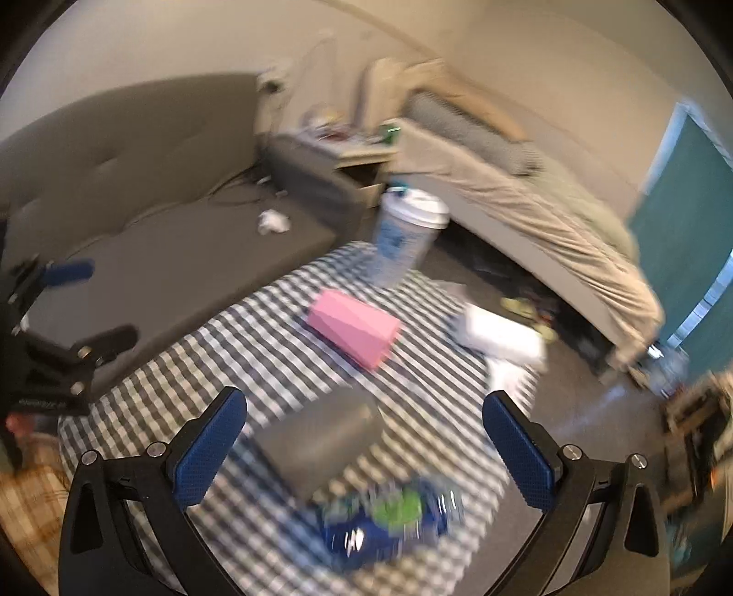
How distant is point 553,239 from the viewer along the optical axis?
1.17m

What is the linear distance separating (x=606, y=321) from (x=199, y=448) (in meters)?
1.71

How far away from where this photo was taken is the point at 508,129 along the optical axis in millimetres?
1246

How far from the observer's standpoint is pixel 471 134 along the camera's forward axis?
1.30m

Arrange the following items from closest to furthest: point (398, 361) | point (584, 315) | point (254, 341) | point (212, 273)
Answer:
point (254, 341) < point (398, 361) < point (212, 273) < point (584, 315)

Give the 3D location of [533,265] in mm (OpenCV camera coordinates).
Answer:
(867, -220, 1278)

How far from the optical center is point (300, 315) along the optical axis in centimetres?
35.0

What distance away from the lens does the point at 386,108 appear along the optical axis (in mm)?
1386

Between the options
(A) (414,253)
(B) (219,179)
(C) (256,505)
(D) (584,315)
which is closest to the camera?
(C) (256,505)

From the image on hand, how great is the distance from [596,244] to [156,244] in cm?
192.0

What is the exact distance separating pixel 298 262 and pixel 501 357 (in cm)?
60.7

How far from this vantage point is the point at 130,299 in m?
0.49

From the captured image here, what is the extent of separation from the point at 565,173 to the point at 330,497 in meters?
2.36

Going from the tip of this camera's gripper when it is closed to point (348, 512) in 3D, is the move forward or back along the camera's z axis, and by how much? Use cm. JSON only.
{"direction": "forward", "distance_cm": 3.5}

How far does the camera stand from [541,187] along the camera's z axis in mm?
1445

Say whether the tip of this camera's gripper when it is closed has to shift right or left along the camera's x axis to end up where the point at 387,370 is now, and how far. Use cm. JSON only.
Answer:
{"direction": "right", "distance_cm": 2.4}

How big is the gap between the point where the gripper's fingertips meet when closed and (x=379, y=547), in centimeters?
13.3

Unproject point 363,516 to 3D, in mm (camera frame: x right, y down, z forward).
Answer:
(-2, 148, 161)

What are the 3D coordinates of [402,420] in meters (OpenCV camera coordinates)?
(0.040, 0.123, 0.292)

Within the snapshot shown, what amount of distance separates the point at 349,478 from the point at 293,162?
968 mm

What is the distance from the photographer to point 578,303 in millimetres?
1194

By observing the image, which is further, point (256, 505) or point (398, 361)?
point (398, 361)

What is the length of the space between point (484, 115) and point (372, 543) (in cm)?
183.9

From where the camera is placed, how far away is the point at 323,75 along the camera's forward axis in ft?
3.34

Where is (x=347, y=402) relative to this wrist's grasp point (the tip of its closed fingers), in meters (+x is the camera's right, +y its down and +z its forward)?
(-0.017, 0.041, 0.093)

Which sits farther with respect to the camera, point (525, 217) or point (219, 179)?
point (525, 217)

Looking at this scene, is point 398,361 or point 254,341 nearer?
point 254,341
